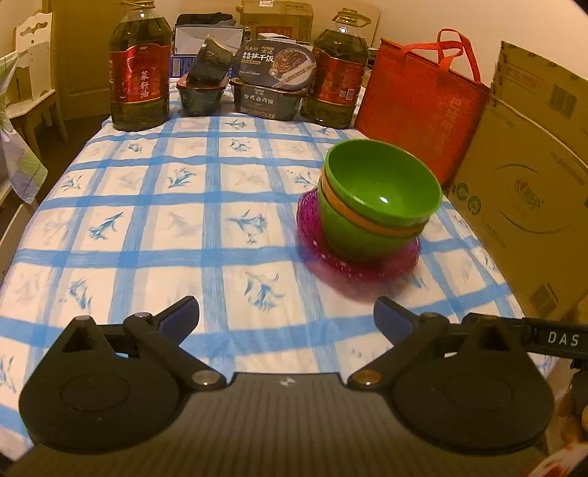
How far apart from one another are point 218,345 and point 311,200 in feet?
0.778

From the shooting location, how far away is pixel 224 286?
12.38 inches

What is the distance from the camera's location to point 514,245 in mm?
384

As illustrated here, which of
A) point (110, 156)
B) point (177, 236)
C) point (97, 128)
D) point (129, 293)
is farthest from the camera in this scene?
point (97, 128)

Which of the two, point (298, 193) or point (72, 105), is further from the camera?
point (72, 105)

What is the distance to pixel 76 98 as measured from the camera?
1444 millimetres

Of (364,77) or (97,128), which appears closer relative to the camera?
(364,77)

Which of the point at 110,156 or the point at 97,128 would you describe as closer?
the point at 110,156

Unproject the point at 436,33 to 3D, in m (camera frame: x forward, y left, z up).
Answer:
(1.093, -0.866, 1.153)

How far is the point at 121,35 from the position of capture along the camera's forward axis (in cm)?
39.6

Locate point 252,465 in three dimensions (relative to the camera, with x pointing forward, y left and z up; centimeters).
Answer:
(3.5, 0.6, -4.1)

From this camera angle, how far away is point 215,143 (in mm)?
550

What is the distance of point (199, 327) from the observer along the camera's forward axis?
27.1 cm

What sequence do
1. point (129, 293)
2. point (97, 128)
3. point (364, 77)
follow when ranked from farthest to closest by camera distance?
point (97, 128), point (364, 77), point (129, 293)

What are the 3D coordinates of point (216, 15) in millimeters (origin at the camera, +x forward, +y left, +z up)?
(1251, 434, 1333)

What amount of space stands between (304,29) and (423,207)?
155.2cm

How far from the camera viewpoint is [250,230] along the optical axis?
38.5 cm

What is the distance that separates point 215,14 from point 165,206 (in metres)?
1.595

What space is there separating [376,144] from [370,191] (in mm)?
68

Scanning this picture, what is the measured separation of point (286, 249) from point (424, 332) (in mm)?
293

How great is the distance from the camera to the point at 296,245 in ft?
1.240

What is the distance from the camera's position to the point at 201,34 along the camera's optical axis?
815 millimetres

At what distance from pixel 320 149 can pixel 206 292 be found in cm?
43.1
